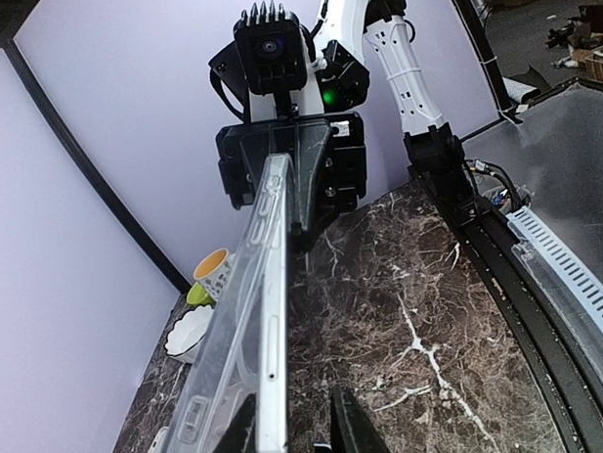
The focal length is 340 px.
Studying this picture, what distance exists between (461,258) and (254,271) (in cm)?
43.6

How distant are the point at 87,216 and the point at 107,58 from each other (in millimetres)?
413

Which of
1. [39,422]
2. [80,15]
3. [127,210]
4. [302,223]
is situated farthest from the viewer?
[127,210]

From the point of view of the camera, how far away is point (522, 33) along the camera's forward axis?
3405 millimetres

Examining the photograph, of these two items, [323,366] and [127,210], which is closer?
[323,366]

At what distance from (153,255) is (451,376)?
0.851 m

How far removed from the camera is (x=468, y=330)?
35.6cm

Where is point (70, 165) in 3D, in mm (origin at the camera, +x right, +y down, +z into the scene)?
(-633, -168, 761)

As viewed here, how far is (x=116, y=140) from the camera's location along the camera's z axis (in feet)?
2.556

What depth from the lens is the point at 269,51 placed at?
169mm

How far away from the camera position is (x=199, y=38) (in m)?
0.653

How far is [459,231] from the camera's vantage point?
50.4cm

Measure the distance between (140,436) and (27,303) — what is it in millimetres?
346

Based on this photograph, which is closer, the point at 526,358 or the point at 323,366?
the point at 526,358

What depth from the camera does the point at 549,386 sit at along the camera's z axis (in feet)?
0.791

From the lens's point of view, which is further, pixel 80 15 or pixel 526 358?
pixel 80 15

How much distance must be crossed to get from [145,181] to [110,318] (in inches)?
14.67

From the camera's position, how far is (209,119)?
0.750 metres

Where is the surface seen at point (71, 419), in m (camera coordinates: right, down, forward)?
(-0.445, 0.377, 0.470)

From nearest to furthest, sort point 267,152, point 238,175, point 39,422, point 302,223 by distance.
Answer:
1. point 302,223
2. point 267,152
3. point 238,175
4. point 39,422

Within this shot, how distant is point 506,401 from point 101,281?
0.836 meters

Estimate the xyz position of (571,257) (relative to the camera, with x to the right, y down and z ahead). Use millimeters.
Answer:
(343, 39, 330)

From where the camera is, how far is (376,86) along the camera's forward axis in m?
0.686
